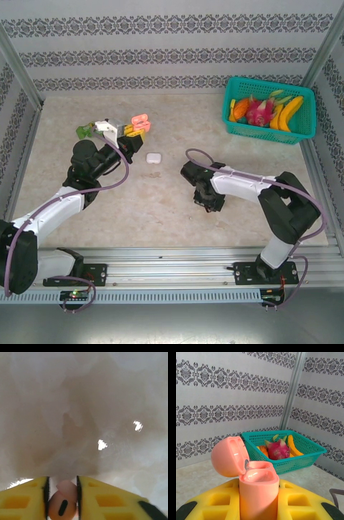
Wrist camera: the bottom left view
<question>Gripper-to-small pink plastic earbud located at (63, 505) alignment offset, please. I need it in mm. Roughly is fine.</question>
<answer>Shift it 0 mm left and 4 mm down.</answer>
